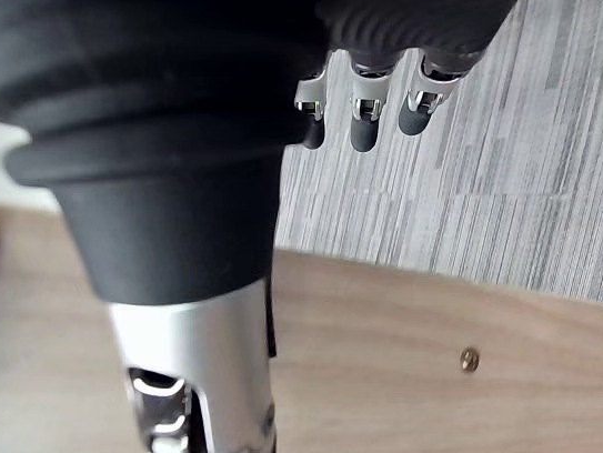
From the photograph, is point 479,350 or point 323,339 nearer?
point 323,339

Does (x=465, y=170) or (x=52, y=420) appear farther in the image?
(x=465, y=170)

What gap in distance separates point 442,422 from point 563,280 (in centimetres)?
68.9

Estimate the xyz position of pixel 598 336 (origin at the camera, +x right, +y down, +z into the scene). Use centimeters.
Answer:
(18.3, 6.8, 19.8)

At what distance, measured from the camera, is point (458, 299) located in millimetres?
162

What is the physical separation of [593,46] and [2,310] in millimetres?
991

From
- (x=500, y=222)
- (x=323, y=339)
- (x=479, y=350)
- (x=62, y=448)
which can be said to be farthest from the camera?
(x=500, y=222)

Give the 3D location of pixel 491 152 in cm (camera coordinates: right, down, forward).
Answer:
(50.2, -19.6, 86.7)

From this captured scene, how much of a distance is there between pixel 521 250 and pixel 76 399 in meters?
0.865

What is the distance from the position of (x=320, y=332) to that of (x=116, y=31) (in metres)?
0.118

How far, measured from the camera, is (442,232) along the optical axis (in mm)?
980

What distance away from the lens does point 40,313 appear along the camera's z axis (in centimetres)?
10.5

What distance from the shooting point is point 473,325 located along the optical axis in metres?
0.164

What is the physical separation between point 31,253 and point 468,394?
18.7cm

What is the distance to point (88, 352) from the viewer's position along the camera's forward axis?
0.108 metres

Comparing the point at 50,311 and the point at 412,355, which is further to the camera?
the point at 412,355

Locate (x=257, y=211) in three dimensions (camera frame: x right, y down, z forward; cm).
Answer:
(-0.8, -0.3, 6.0)

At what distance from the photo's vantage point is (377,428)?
140 mm

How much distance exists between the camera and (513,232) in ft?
2.544

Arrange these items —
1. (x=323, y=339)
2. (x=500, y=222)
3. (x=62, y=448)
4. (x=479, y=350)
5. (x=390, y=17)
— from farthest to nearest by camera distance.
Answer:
1. (x=500, y=222)
2. (x=479, y=350)
3. (x=323, y=339)
4. (x=62, y=448)
5. (x=390, y=17)

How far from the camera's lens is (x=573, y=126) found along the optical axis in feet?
2.252

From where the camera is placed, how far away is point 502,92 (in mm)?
863

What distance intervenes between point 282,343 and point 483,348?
0.106 m
